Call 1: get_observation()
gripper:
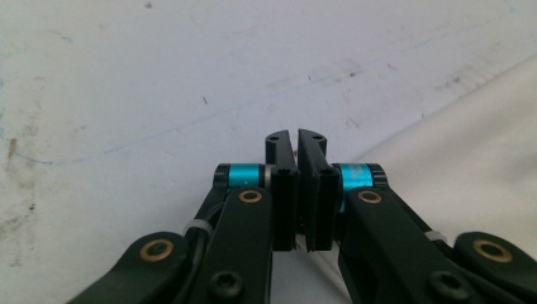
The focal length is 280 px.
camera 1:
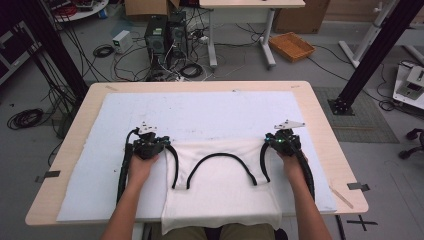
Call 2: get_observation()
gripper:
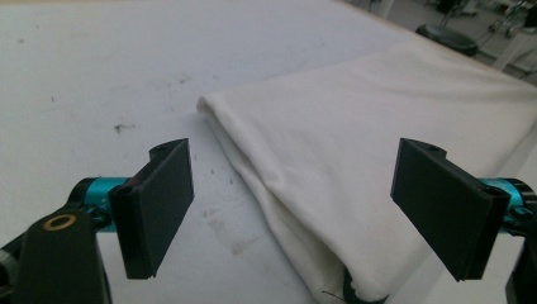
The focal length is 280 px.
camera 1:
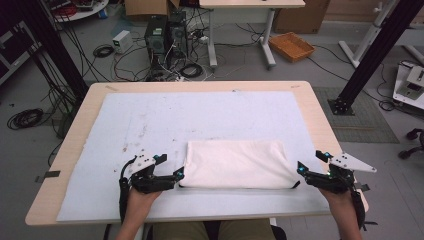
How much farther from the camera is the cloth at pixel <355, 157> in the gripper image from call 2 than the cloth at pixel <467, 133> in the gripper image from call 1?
5.3 cm.
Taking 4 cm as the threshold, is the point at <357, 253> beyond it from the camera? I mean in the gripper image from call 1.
Yes.
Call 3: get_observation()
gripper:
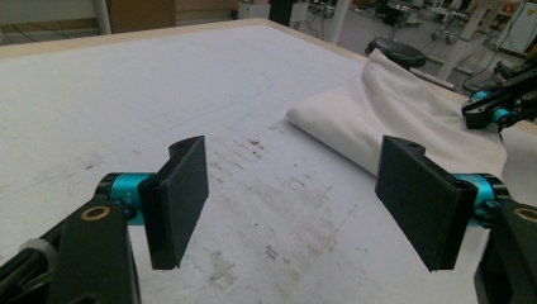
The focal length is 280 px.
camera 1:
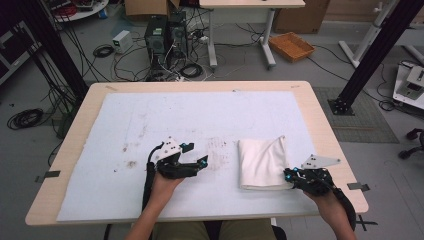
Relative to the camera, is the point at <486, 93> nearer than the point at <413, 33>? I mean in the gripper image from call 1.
Yes.
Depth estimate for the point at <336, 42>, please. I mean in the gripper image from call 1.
About 19.6 cm.
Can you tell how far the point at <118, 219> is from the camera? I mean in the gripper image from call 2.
About 6.8 cm.
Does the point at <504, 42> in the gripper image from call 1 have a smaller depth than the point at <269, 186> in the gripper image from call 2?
No.
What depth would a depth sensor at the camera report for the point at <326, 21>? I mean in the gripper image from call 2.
About 45.5 cm.
